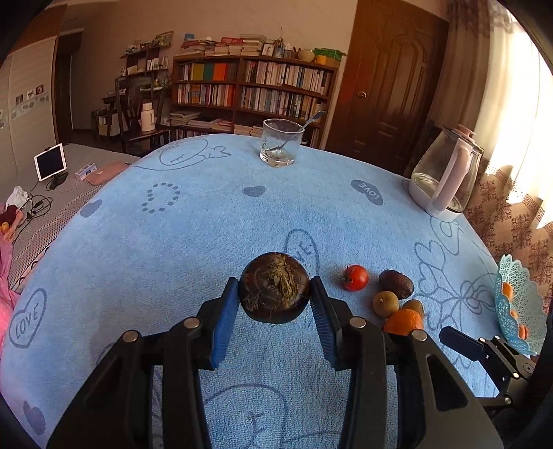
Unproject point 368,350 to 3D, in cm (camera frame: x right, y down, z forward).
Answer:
(3.1, 4.1, 5.7)

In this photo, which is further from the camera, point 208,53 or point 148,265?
point 208,53

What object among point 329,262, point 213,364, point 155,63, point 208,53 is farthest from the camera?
point 155,63

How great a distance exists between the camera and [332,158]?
0.451 meters

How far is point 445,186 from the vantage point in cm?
28.1

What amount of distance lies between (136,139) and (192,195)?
166.4 centimetres

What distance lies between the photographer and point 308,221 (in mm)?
266

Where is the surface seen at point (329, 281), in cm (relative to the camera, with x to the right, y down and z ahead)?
(5.6, 5.5, 20.6)

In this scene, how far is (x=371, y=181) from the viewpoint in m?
0.402

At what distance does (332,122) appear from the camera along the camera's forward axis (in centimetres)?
172.4

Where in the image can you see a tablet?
(50, 165)

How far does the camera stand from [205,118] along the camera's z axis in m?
1.978

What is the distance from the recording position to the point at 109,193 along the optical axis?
232 millimetres

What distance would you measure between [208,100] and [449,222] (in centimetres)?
217.2

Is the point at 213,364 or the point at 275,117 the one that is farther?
the point at 275,117

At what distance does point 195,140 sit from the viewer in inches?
16.01

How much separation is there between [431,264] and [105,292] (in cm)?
39.4

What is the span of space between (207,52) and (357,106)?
1480mm
